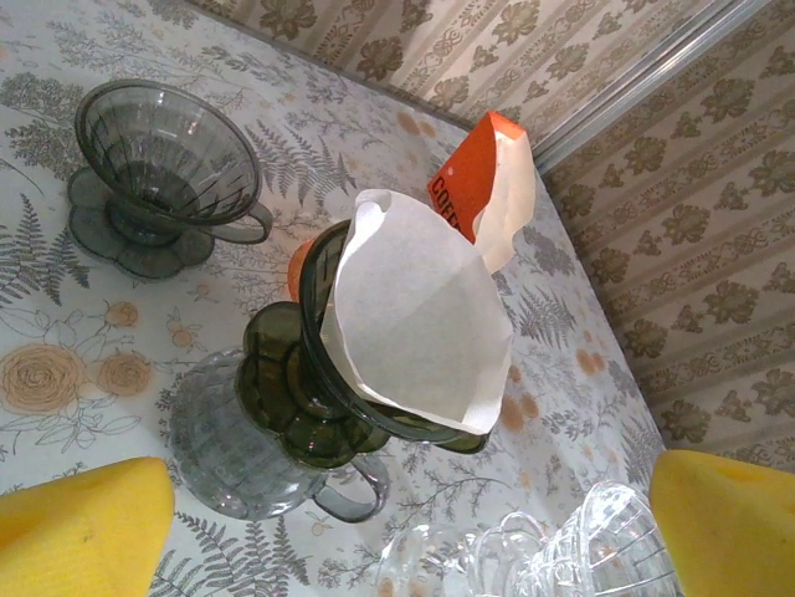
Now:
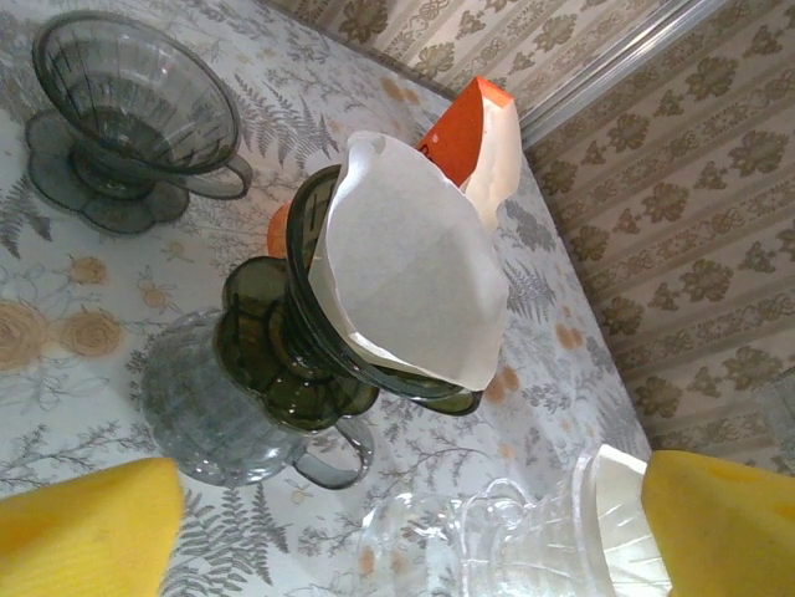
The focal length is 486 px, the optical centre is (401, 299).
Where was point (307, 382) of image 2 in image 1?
[324, 420]
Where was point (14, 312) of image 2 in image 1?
[55, 356]
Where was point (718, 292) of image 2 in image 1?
[744, 314]
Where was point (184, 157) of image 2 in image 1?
[209, 205]
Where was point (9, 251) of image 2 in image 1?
[51, 299]
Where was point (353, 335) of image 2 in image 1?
[360, 385]
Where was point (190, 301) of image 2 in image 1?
[215, 340]
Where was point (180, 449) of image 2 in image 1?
[205, 484]
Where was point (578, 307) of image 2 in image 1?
[599, 331]
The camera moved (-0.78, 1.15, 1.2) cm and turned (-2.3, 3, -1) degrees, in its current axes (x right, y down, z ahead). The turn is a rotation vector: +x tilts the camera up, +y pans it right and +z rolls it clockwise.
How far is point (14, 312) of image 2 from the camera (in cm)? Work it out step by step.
In image 1: (55, 356)
Lens distortion: small
Corrected for the turn = (55, 356) rotated by (2.3, -3, 1) degrees = (16, 332)
Parallax in y = 332 − 312 = 20 px
Pixels from centre = 332 − 299 = 33 px
Depth = (focal length × move down − pixels from centre × move ahead) / parallax = (486 × 1.15 − 33 × 1.2) / 20 = (558.9 − 39.6) / 20 = 519.3 / 20 = 26.0 cm
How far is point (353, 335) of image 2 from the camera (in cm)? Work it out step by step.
In image 1: (360, 385)
Lens distortion: small
Corrected for the turn = (360, 385) rotated by (2.3, -3, 1) degrees = (333, 365)
Parallax in y = 365 − 335 = 30 px
Pixels from centre = 365 − 299 = 66 px
Depth = (focal length × move down − pixels from centre × move ahead) / parallax = (486 × 1.15 − 66 × 1.2) / 30 = (558.9 − 79.2) / 30 = 479.7 / 30 = 16.0 cm
